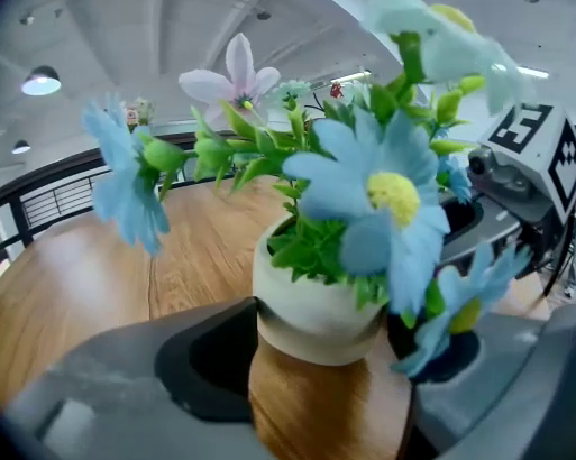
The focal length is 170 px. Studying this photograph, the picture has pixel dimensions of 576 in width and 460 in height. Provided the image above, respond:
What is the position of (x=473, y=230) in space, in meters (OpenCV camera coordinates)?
(0.141, 0.005, 0.085)

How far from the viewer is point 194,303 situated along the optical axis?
16.4 centimetres

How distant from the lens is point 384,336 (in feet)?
0.38

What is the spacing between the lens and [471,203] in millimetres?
98

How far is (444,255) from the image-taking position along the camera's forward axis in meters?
0.10

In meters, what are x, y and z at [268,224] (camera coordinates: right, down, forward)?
(-0.035, -0.009, 0.315)

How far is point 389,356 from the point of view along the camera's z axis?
4.00 inches

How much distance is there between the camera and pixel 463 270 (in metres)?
0.09

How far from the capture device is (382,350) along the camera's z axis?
0.361 feet

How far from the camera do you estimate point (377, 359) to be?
102 millimetres

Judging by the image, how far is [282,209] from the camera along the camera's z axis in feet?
1.26
